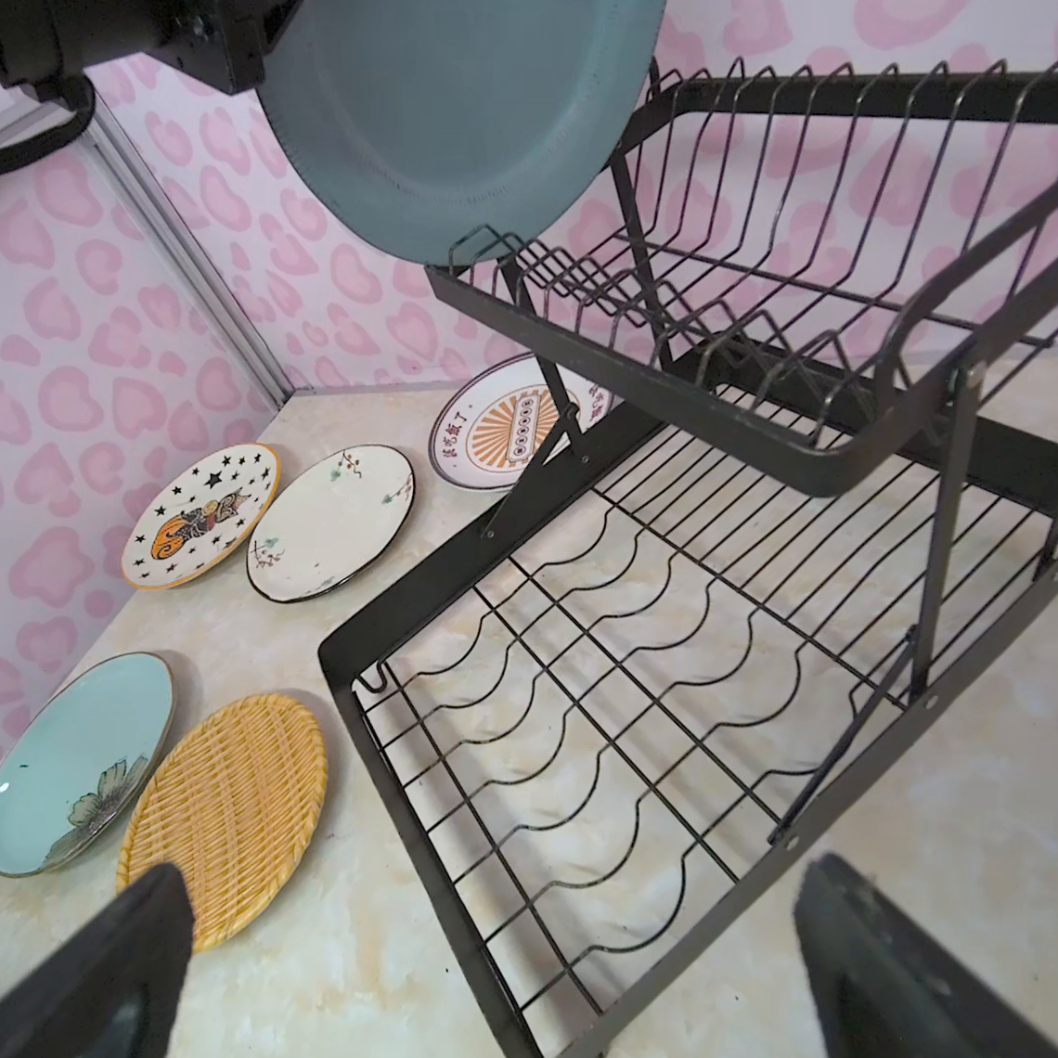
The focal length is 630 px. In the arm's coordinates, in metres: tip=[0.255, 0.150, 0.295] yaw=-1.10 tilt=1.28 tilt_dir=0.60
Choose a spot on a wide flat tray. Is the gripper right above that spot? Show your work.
Wide flat tray: at (741, 655)
Spot straight below the gripper: below the image
Gap right in the image ≈ 0.065 m
Gap up in the image ≈ 0.194 m
Image right, in the arm's axes = (cos(yaw), sin(yaw)) = (cos(-1.10), sin(-1.10)) = (0.454, -0.891)
Image up, in the arm's axes = (-sin(yaw), cos(yaw)) = (0.891, 0.454)
Move = gap right * image right + gap up * image up = 0.065 * (0.454, -0.891) + 0.194 * (0.891, 0.454) = (0.202, 0.030) m
Goal = tip + move = (0.255, 0.150) + (0.202, 0.030) = (0.457, 0.180) m
Length of the move = sqrt(0.202^2 + 0.030^2) = 0.204 m
Lined up (within 0.02 m)? 0.204 >= 0.02, so no
